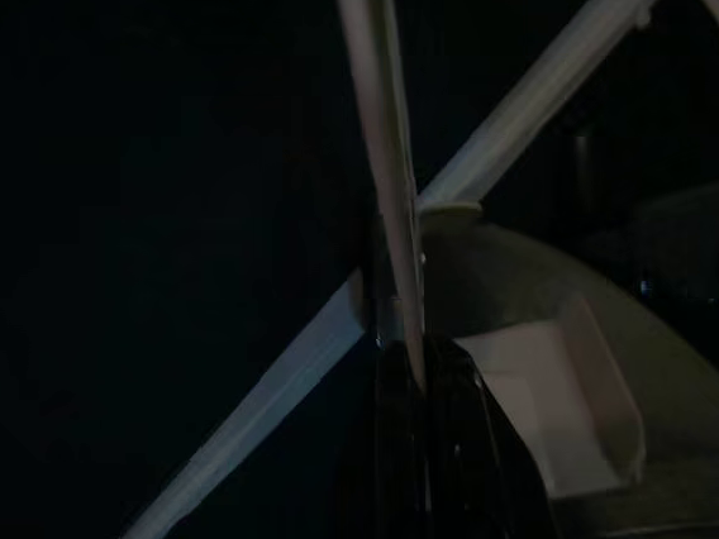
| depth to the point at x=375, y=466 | 0.070 m |
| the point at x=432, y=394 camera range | 0.086 m |
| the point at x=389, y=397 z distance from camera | 0.080 m |
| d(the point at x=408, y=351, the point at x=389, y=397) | 0.011 m |
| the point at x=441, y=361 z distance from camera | 0.086 m |
